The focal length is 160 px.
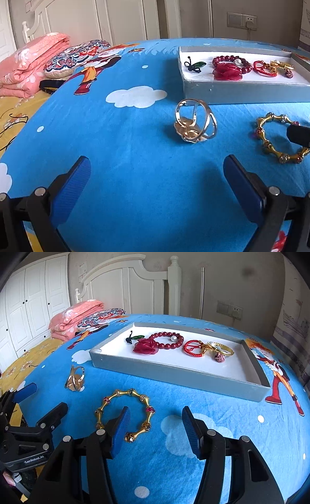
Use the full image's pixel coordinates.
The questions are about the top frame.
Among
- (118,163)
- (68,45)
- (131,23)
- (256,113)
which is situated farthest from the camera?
(68,45)

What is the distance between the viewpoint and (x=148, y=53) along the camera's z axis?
0.38 metres

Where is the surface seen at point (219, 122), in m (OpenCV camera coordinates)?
(0.069, -0.002, 0.164)

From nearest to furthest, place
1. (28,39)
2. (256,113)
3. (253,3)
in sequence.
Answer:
1. (256,113)
2. (253,3)
3. (28,39)

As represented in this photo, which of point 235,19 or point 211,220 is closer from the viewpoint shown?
point 211,220

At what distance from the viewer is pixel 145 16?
753mm

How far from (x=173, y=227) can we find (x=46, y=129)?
0.20 m

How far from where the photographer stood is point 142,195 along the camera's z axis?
0.12 m

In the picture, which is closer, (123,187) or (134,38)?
(123,187)

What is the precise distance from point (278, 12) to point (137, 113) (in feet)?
3.19

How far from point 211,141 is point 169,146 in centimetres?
4.1

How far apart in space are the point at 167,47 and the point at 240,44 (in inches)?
9.64

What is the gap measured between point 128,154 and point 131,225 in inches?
2.65

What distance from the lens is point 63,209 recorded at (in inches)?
2.74

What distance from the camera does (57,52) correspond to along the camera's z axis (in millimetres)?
880

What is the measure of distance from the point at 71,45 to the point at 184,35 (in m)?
0.84

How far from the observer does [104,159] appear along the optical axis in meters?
0.14

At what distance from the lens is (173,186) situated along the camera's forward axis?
0.385 ft

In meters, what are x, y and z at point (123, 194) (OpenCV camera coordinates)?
(-0.024, 0.053, 0.116)

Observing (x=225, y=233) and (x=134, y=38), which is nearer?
(x=225, y=233)

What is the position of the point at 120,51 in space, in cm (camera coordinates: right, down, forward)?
(-10.0, -21.6, 42.7)

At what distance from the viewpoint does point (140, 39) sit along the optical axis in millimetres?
861

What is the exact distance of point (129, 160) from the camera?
142 mm
